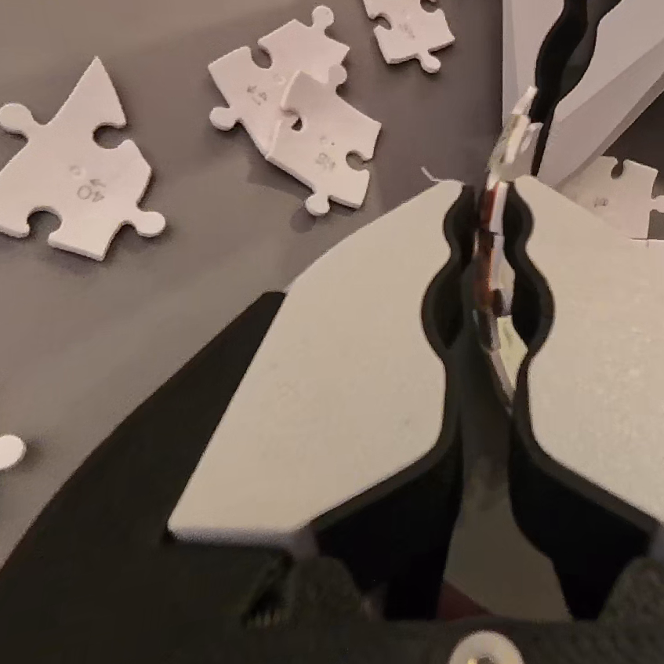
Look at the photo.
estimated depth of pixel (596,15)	165 millimeters
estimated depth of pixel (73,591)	70 millimeters
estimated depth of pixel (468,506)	164 millimeters
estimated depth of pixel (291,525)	70 millimeters
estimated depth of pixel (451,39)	181 millimeters
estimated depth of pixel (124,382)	143 millimeters
